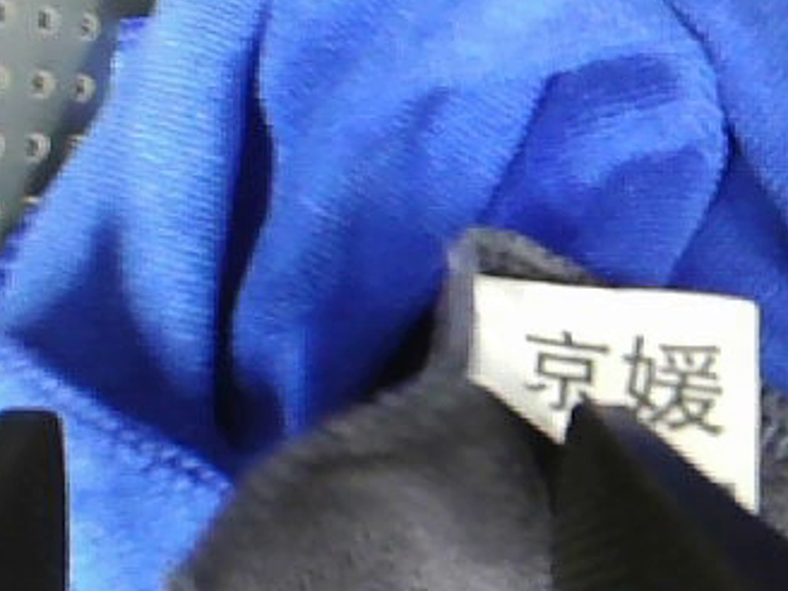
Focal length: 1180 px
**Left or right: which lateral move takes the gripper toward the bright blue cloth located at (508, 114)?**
right

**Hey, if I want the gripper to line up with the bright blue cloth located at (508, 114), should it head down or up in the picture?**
up

